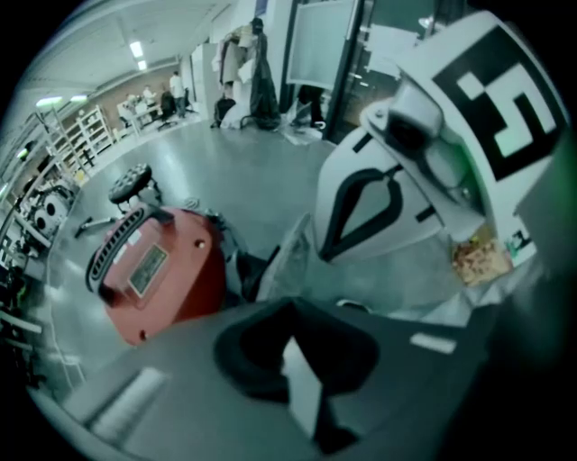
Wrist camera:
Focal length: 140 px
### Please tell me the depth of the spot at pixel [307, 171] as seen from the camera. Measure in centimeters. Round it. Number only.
85

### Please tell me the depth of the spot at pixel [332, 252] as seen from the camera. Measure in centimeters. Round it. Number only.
11

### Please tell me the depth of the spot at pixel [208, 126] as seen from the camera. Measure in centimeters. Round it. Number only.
121

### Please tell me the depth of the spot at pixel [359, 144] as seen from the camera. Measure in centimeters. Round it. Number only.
8

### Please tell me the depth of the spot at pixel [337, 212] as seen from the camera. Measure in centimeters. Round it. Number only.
10

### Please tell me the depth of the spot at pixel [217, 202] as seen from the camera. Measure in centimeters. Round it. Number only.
66

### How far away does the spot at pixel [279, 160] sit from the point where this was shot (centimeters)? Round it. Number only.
88

